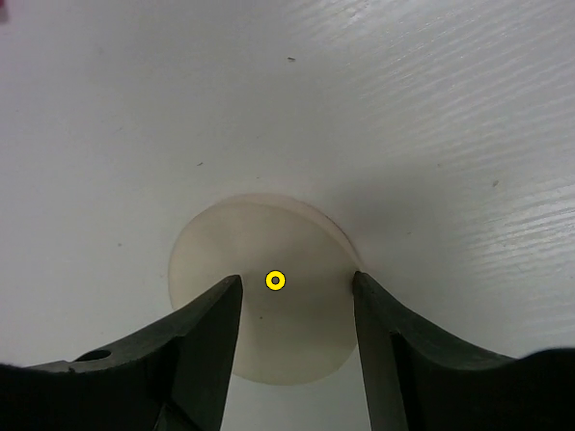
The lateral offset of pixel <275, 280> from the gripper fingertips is 0.4 inches left.
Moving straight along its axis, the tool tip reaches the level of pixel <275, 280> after 0.4 inches.
